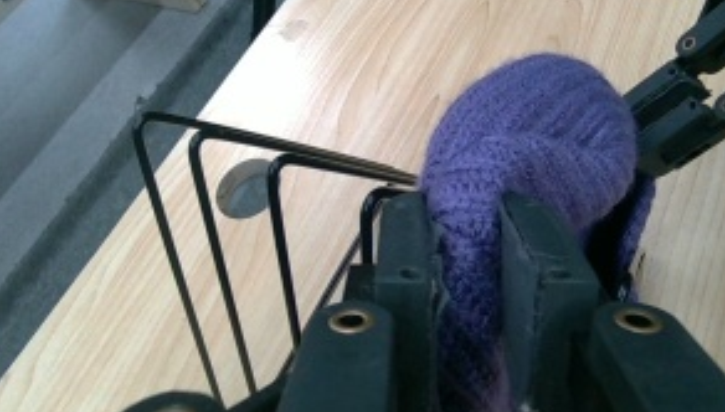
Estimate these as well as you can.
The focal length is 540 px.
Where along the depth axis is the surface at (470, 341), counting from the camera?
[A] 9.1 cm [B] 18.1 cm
[A]
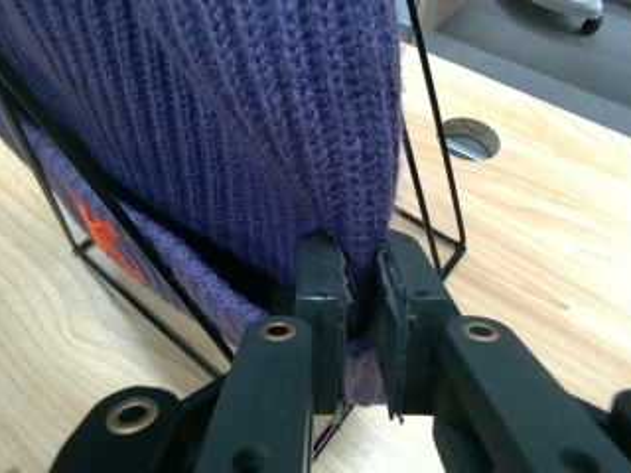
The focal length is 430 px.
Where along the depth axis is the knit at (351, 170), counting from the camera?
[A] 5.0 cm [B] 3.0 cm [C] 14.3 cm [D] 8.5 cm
[D]
